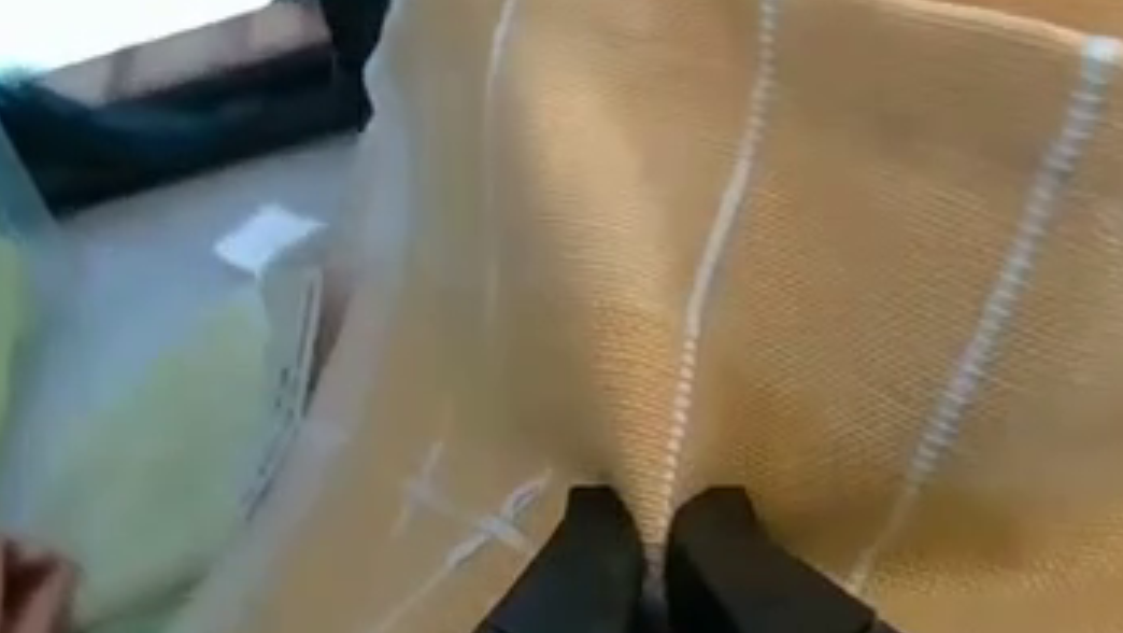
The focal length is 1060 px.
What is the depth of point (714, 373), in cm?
10.8
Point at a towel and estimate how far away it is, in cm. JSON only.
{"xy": [943, 176], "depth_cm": 10.5}
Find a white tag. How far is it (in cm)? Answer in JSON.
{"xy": [275, 227], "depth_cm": 44.7}
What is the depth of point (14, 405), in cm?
37.8
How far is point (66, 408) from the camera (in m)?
0.392
